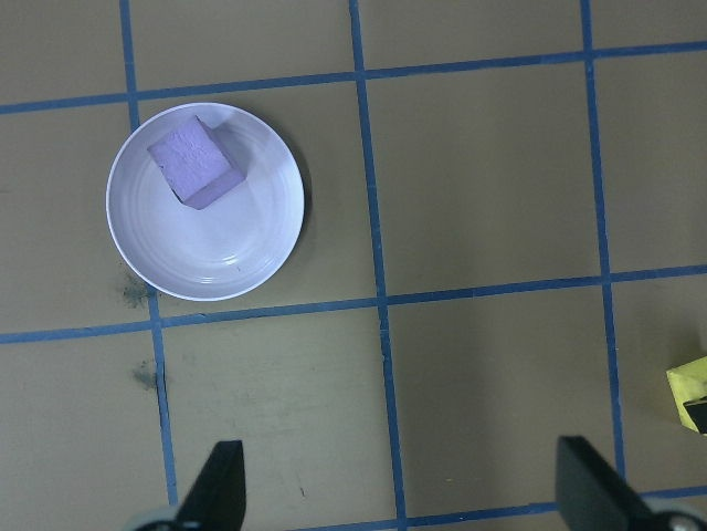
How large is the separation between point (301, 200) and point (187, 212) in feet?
0.404

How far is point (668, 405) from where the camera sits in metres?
0.549

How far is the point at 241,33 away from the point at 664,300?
0.533 metres

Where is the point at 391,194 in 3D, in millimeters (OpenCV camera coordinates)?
(34, -73, 544)

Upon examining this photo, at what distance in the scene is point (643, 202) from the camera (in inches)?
21.51

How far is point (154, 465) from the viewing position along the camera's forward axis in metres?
0.544

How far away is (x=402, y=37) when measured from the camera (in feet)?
1.777

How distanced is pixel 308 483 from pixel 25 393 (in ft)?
1.038

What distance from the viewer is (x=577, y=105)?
0.545 m

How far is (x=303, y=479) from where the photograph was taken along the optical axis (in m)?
0.546

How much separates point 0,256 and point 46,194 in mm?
82

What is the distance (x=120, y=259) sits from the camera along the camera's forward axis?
21.31 inches

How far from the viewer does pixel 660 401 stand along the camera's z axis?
549mm

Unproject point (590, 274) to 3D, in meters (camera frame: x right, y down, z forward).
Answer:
(0.247, 0.013, 0.547)

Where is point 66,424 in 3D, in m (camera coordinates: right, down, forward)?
(-0.312, 0.172, 0.542)

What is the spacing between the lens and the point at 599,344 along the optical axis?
54.7 cm

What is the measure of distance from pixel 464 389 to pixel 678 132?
360 millimetres

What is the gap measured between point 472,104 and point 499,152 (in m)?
0.058
